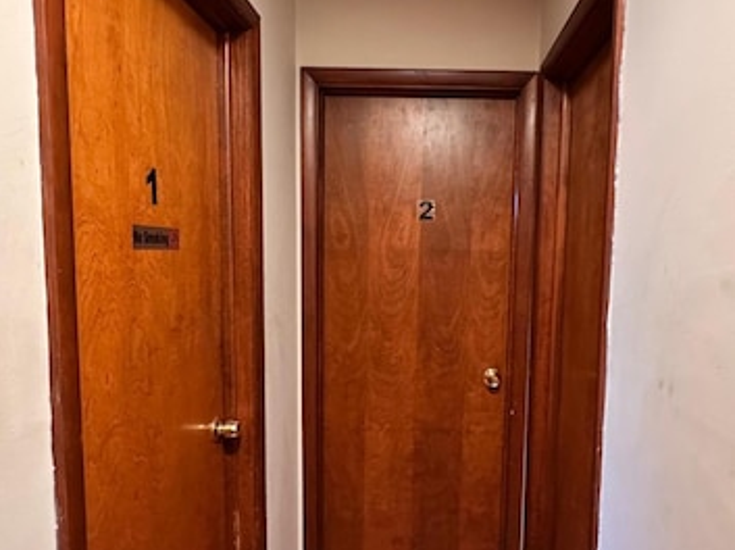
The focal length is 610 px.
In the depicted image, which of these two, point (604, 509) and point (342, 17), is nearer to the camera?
point (604, 509)

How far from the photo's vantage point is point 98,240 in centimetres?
110

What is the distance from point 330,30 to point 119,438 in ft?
5.27

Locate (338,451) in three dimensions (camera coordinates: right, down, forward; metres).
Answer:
(-0.10, 0.69, 2.37)

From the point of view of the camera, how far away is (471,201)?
225 centimetres

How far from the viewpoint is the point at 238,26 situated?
1.64 meters

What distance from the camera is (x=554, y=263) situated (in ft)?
6.66

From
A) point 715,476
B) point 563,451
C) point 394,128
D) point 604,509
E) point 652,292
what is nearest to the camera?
point 715,476

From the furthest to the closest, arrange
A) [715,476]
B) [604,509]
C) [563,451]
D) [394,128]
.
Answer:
[394,128], [563,451], [604,509], [715,476]

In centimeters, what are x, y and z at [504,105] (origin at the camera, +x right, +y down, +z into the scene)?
(52, -62, 223)

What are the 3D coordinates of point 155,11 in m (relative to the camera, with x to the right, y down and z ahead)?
(-0.42, -0.53, 1.30)

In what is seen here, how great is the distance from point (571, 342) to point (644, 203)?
874mm

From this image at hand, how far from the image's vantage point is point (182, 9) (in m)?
1.44

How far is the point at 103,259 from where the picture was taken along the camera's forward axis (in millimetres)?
1115

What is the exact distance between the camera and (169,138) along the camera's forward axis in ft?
4.51

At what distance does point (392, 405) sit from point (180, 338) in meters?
1.11

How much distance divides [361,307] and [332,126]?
68cm

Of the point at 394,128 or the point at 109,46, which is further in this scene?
the point at 394,128

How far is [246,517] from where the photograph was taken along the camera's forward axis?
1.74m

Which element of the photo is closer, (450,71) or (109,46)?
(109,46)

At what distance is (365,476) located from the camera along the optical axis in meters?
2.37

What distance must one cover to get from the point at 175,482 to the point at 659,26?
1.33 meters

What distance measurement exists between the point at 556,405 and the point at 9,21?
1.81m
